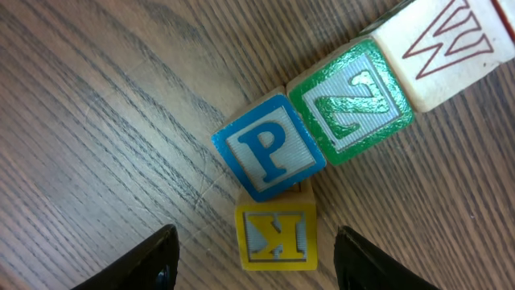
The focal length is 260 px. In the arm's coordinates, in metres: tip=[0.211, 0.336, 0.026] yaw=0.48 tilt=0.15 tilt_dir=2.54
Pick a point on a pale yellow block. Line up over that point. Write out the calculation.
Pale yellow block: at (276, 222)
Spot straight below the gripper: (255, 234)
Error right in the picture ≈ 0.007 m
Error up in the picture ≈ 0.005 m
Picture right, in the arm's axes = (cos(yaw), sin(yaw)) = (cos(0.48), sin(0.48)) = (0.887, 0.462)
Picture up, in the arm's axes = (-sin(yaw), cos(yaw)) = (-0.462, 0.887)
Move = error right × picture right + error up × picture up = 0.007 × (0.887, 0.462) + 0.005 × (-0.462, 0.887) = (0.004, 0.008) m
Target = tip + move = (0.211, 0.336) + (0.004, 0.008) = (0.215, 0.344) m
Length of the move = √(0.004² + 0.008²) = 0.009 m
Already lined up (within 0.02 m)? 0.009 < 0.02, so yes
